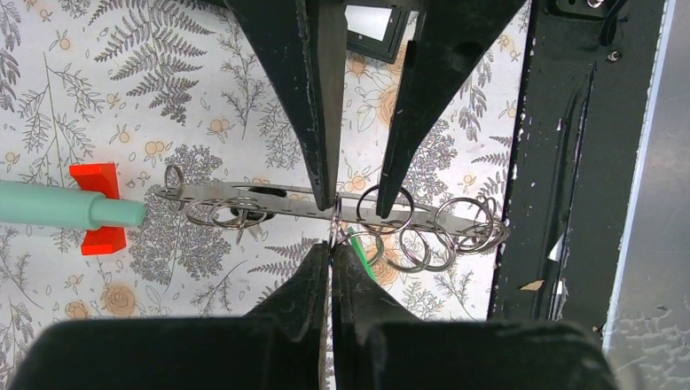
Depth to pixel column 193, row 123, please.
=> 33.2 cm from the camera.
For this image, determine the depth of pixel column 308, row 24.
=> About 9.1 cm from the camera.
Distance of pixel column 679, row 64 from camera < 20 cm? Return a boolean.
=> False
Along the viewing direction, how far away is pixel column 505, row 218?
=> 36.4 cm.
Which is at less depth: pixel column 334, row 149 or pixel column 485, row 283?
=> It looks like pixel column 334, row 149 is nearer.
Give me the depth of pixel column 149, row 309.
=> Somewhere near 34.4 cm.
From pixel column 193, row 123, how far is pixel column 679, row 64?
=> I get 45.2 cm.
